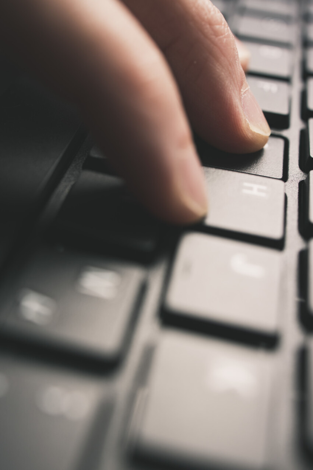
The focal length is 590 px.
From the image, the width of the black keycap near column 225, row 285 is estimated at 1.5 cm.
